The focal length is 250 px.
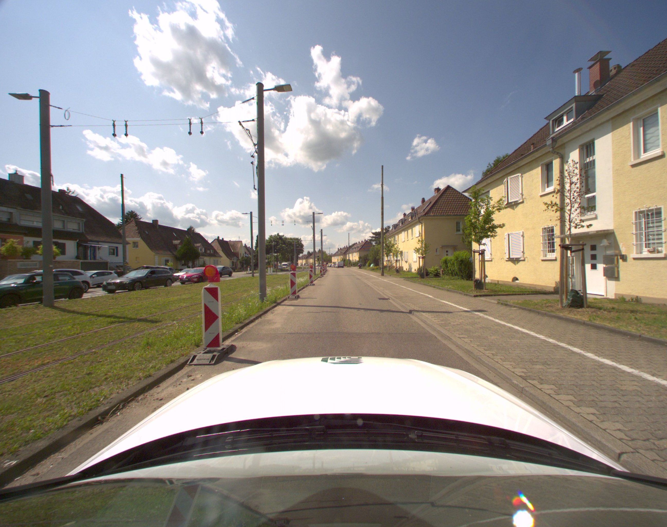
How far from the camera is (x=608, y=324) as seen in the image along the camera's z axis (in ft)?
16.3

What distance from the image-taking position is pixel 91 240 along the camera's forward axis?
30679mm

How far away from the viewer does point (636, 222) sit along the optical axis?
7.84 meters

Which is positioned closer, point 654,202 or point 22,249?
point 654,202

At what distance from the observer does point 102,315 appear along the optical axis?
8.53m

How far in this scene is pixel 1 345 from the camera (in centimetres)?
526

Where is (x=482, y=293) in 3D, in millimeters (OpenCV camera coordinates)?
(5833, 1260, 10103)

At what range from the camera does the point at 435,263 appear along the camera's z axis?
27.4 m

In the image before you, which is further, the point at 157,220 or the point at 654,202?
the point at 157,220

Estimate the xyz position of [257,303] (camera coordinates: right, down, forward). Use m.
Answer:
(-2.72, 1.39, 8.42)

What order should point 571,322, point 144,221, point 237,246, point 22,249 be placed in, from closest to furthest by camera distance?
point 571,322
point 22,249
point 144,221
point 237,246

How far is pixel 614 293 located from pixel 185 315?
568 inches

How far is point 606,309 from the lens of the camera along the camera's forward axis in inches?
255

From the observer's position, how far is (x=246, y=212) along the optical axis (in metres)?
33.4

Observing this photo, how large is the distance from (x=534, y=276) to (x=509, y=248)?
75.3 inches

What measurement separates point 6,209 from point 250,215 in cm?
2178

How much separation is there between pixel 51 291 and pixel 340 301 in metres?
11.8

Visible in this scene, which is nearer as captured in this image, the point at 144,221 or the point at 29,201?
the point at 29,201

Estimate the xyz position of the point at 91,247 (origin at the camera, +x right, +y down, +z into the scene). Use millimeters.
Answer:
(-30652, -1772, 31030)

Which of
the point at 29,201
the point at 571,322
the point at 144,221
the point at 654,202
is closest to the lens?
the point at 571,322

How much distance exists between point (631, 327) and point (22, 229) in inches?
1622

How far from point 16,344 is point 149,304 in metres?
5.70

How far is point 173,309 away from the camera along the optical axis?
9485 millimetres
